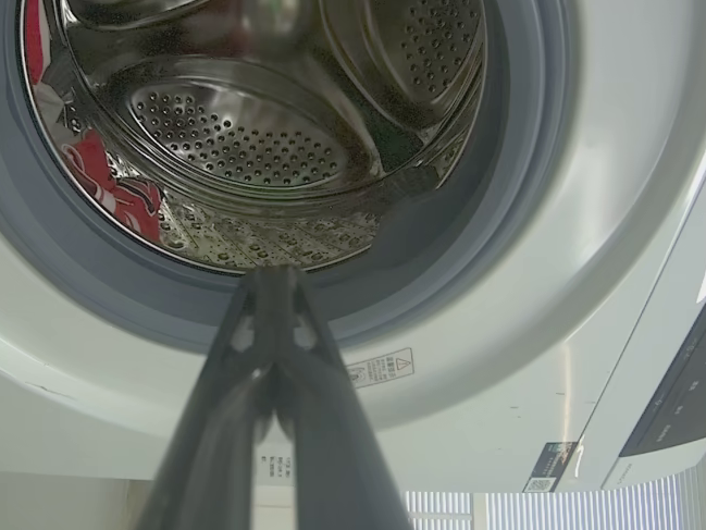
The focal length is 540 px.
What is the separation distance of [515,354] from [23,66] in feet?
1.304

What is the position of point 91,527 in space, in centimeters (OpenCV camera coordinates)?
(-64.6, 65.4, 125.8)

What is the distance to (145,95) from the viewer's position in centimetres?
67.0

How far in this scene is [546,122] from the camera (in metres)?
0.305

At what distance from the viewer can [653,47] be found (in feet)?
0.937

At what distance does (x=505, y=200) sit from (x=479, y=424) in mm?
181

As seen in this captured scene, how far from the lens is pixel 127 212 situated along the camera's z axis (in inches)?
18.84

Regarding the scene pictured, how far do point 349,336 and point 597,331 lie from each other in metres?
0.162

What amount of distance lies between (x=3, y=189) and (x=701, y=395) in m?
0.512

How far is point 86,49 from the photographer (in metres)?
0.624

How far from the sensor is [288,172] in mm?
755

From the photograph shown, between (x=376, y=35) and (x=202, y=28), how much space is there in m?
0.210

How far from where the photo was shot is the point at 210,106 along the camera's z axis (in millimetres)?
685

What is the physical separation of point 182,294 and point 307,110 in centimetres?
38.0

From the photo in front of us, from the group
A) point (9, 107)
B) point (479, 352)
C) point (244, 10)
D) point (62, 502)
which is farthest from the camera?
point (62, 502)

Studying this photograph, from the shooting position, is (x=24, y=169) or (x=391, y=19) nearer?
(x=24, y=169)

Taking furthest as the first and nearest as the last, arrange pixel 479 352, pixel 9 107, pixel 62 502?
pixel 62 502 → pixel 479 352 → pixel 9 107

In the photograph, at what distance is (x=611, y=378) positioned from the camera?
1.312 ft

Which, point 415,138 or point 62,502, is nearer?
point 415,138

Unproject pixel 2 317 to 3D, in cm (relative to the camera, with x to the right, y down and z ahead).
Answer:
(-25.4, 3.9, 35.9)

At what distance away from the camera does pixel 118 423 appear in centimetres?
39.8

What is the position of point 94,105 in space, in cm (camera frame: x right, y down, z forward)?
(-34.0, -21.1, 66.0)

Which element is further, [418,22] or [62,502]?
[62,502]
